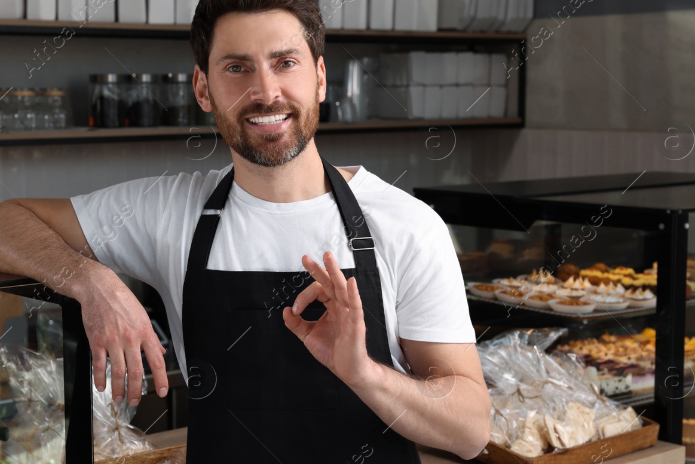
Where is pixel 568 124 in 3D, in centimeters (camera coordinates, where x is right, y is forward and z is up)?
(110, 451, 53)

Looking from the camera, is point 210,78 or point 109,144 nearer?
point 210,78

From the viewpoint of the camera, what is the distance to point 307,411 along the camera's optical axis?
141 centimetres

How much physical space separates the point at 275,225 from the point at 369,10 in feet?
9.63

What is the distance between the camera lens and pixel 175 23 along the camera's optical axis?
11.9ft

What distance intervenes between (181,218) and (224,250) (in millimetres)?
110

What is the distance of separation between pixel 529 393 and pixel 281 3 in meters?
1.10

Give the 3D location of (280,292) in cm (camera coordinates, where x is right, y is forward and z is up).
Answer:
(-11, 142, -10)

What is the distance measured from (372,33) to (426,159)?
888 mm

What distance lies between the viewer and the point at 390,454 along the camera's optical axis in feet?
4.68

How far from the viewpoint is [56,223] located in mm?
1527

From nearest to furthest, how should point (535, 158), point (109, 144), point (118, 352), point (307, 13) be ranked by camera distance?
point (118, 352) → point (307, 13) → point (109, 144) → point (535, 158)

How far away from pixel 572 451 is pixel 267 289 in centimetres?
86

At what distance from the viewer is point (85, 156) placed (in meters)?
3.73

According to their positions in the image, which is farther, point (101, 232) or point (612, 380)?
point (612, 380)

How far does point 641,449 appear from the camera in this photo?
2044mm

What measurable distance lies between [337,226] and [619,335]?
112 cm

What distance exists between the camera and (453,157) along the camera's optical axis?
491 cm

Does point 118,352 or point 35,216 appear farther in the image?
point 35,216

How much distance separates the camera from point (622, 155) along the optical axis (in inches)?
164

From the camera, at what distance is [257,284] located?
56.3 inches

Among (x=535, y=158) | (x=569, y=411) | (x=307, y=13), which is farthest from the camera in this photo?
(x=535, y=158)

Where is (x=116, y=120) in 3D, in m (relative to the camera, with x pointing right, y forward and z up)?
(-0.92, 3.56, 0.44)
